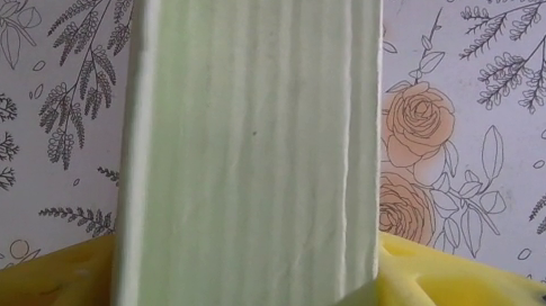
| Tool tip up/down in camera frame to the pale green paper box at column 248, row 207 | Up. |
